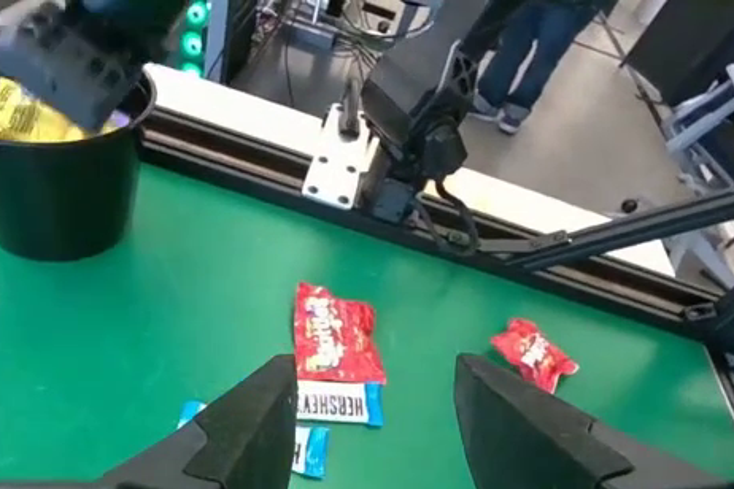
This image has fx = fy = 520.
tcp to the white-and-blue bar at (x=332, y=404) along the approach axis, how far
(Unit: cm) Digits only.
21.2
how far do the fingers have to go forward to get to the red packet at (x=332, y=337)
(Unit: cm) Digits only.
25.8
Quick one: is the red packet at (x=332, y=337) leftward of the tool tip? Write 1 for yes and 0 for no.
1
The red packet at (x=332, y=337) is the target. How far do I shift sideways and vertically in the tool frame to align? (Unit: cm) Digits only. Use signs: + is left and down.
(+1.3, +11.1)
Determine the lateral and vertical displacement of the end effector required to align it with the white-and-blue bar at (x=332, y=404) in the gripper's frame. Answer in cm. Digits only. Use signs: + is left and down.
(+1.3, +14.1)
